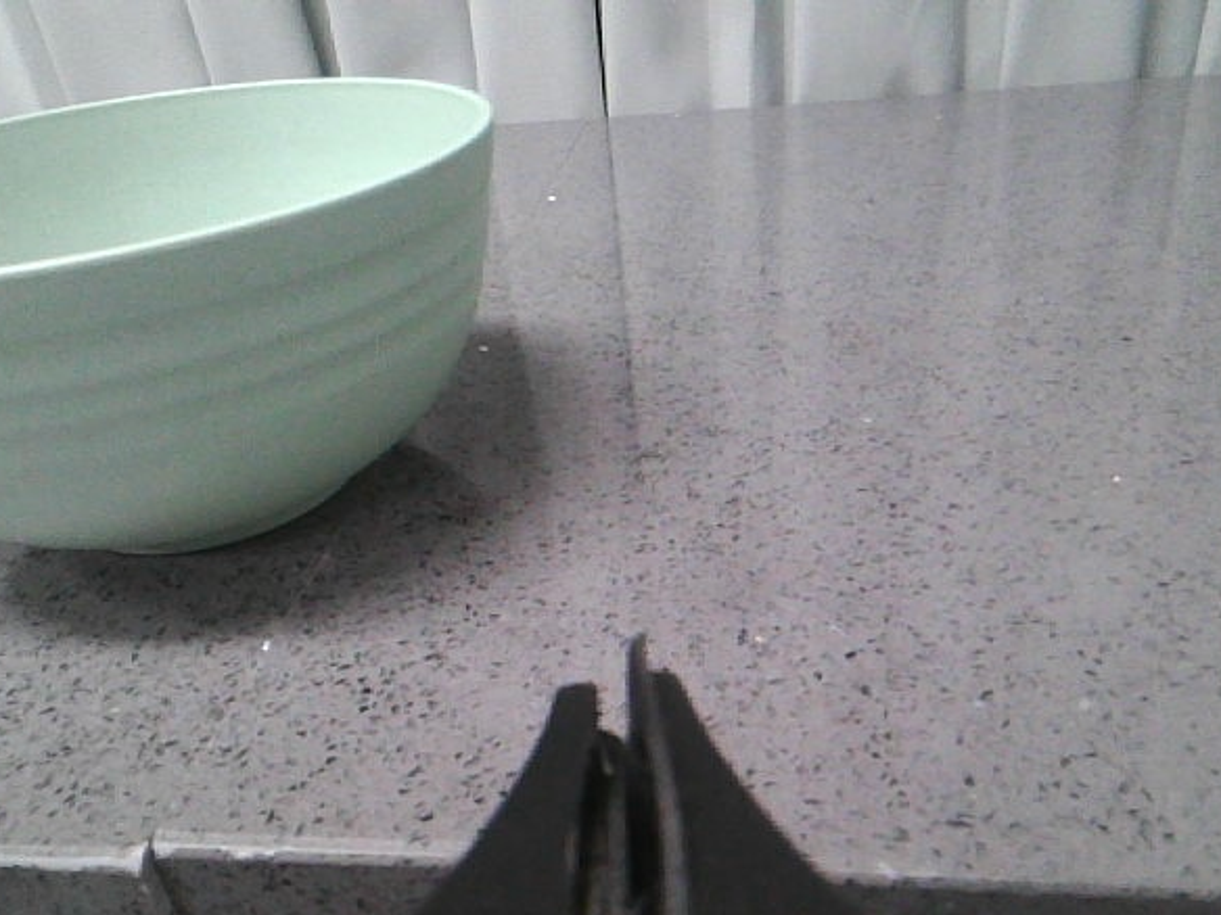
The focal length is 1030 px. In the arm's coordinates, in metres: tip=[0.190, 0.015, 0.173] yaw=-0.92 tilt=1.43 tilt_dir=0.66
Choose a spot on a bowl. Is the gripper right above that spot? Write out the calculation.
Bowl: pixel (212, 287)
Where the gripper would land: below the image
Gap right in the image ~ -0.076 m
Gap up in the image ~ 0.108 m
Image right, in the arm's axes = (cos(yaw), sin(yaw)) = (cos(-0.92), sin(-0.92)) = (0.606, -0.796)
Image up, in the arm's axes = (-sin(yaw), cos(yaw)) = (0.796, 0.606)
Move = gap right * image right + gap up * image up = -0.076 * (0.606, -0.796) + 0.108 * (0.796, 0.606) = (0.040, 0.126) m
Target = tip + move = (0.190, 0.015) + (0.040, 0.126) = (0.230, 0.141) m
Distance to move = sqrt(0.040**2 + 0.126**2) = 0.132 m
Lined up (within 0.02 m)? 0.132 >= 0.02, so no
